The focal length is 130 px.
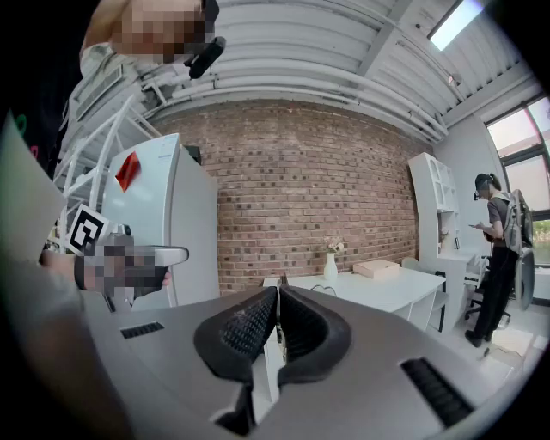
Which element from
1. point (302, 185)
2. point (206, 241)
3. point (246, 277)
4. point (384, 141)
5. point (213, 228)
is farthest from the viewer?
point (384, 141)

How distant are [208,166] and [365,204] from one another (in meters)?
1.546

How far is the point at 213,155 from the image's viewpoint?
1068mm

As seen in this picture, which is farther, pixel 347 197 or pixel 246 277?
pixel 347 197

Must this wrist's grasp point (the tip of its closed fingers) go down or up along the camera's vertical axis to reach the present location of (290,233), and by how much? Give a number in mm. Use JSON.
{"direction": "down", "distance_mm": 49}

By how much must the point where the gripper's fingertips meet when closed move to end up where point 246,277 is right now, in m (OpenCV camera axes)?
(-0.246, 0.410, 0.898)

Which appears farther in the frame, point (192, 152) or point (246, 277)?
point (246, 277)

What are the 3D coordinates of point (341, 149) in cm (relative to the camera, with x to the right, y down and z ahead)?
(67.2, -73.9, 117.1)

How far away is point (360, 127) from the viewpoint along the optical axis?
123.2 cm

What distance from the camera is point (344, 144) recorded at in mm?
1181

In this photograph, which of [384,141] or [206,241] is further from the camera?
[384,141]

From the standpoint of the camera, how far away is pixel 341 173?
3.755ft

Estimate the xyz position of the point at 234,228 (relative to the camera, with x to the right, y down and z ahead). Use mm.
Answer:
(-349, 59, 1031)

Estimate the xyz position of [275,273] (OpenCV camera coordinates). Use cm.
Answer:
(-1.2, 43.4, 102.3)

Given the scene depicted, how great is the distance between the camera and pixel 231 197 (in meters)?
1.049

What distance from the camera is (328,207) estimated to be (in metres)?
1.103

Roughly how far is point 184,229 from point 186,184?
0.734 ft

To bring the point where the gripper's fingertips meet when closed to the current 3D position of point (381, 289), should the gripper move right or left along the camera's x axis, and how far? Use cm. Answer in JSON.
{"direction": "right", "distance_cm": 68.1}

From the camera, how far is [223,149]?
3.545ft

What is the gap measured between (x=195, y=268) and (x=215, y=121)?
1.415 m

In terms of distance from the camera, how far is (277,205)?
1.070 meters

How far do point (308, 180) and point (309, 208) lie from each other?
25.0cm

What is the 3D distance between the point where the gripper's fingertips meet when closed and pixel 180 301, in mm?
633

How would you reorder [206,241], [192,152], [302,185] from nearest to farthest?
[192,152] < [206,241] < [302,185]

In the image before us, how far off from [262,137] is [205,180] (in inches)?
28.12

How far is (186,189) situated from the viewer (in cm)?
56.0

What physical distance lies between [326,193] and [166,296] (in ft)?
4.174
